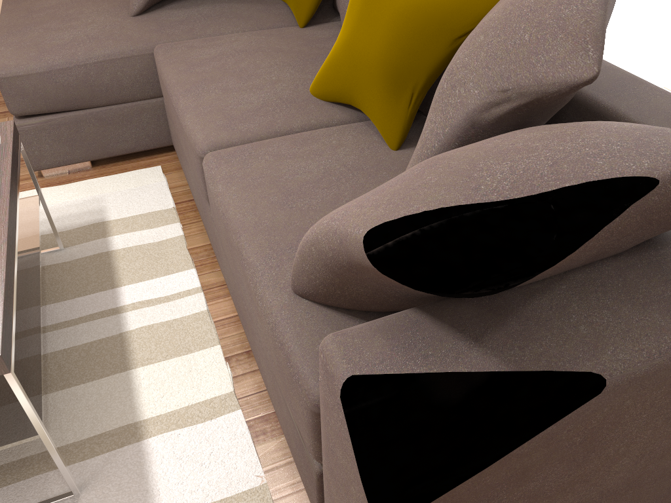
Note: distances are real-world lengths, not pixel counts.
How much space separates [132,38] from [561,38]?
2.03 meters

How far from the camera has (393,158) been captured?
67.2 inches

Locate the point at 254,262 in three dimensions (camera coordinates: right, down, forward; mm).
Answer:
(-194, 26, 1395)

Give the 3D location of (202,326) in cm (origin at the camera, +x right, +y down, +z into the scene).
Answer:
(-45, 25, 197)

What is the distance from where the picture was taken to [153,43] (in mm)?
2541

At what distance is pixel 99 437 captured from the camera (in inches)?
64.7

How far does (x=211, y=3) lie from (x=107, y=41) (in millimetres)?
577

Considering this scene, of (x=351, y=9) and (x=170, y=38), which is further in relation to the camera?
(x=170, y=38)

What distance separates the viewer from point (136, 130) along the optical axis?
273 cm

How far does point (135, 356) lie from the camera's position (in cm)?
187

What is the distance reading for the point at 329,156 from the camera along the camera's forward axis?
173 centimetres

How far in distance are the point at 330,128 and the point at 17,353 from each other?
1.13 metres

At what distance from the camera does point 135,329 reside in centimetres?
196

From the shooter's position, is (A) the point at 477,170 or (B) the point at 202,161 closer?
(A) the point at 477,170

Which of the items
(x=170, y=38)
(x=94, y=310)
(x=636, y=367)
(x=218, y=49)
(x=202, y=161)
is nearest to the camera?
(x=636, y=367)

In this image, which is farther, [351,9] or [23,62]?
[23,62]

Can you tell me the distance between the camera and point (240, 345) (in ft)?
6.27

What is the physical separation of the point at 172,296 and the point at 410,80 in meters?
1.11

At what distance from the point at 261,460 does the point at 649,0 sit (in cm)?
188

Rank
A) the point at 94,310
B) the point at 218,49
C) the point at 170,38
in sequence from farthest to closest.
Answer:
the point at 170,38
the point at 218,49
the point at 94,310

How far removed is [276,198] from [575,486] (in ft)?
3.19

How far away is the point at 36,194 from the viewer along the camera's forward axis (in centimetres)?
260

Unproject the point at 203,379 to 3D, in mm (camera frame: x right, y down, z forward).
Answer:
(-410, 397, 1803)
